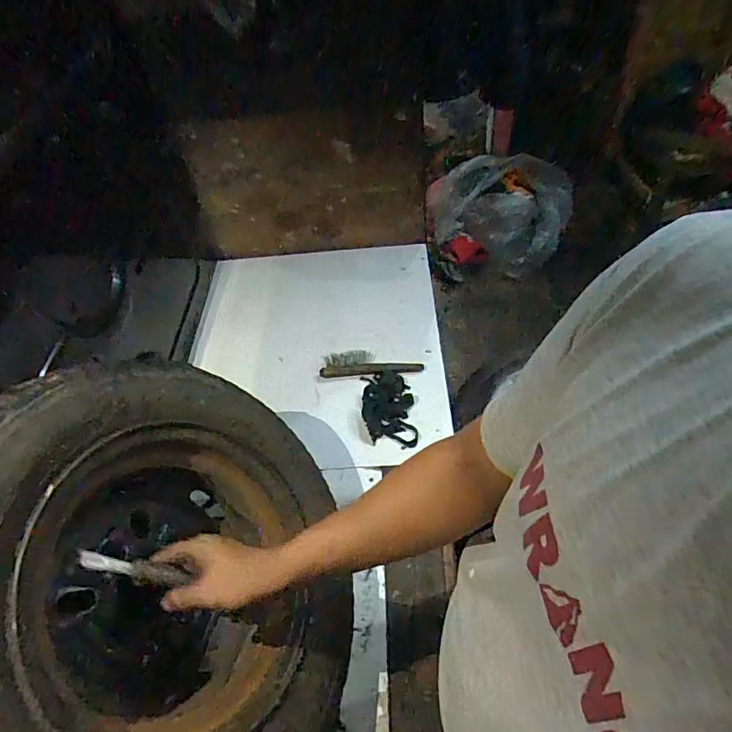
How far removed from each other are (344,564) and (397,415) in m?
0.467

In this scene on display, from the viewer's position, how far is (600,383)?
0.256m

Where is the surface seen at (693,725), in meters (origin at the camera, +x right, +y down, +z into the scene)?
(0.120, 0.132, 0.174)

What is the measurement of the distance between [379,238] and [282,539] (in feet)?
4.602

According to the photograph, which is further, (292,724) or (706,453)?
(292,724)

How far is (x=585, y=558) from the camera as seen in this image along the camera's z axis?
0.757 feet

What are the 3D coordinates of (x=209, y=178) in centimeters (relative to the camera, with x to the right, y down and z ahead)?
(-33.7, -40.3, 102.2)

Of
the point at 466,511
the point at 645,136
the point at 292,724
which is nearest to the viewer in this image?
the point at 466,511

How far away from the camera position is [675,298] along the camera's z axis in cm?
23.7

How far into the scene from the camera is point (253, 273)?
1146 mm

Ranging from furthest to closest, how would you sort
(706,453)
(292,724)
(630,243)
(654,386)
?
(630,243) > (292,724) > (654,386) > (706,453)

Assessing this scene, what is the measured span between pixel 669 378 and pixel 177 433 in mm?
506

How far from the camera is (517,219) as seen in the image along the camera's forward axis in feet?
6.024

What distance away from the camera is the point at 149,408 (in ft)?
1.759

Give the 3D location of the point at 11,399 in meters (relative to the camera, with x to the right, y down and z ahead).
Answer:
(-0.330, 0.031, 0.443)

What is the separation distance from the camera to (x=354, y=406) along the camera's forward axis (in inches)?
36.17

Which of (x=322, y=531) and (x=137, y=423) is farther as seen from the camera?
(x=137, y=423)

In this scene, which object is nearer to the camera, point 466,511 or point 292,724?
point 466,511

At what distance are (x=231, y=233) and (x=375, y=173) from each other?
0.499 meters

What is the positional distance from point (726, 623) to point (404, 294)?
996 millimetres

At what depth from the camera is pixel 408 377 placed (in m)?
0.947

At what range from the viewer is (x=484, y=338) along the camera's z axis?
169.5 cm

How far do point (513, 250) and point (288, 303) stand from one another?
1111 mm
